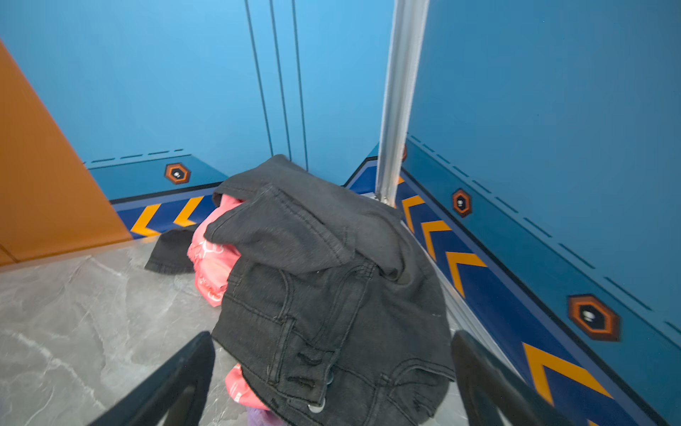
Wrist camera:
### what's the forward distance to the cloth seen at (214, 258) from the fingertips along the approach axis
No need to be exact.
Roughly 22 cm ahead of the tips.

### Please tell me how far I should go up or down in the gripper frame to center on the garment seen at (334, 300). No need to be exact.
It's 15 cm down.

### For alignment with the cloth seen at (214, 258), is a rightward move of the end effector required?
No

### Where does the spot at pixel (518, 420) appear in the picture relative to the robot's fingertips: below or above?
In the picture, the spot at pixel (518, 420) is below the robot's fingertips.

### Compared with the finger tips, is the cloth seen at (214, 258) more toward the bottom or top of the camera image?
The cloth seen at (214, 258) is nearer the top of the camera image than the finger tips.

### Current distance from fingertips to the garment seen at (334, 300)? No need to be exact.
It's 22 cm.

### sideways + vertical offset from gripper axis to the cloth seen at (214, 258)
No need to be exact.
Move 17 cm left and 13 cm down.

